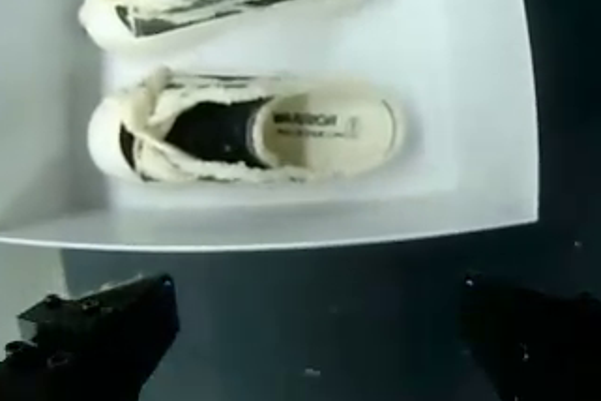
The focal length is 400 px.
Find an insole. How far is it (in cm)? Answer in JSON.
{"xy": [339, 132], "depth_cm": 31.6}
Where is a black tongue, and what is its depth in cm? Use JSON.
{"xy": [212, 132], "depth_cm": 27.1}
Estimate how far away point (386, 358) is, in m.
0.348
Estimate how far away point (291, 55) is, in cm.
34.3
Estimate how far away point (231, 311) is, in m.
0.346
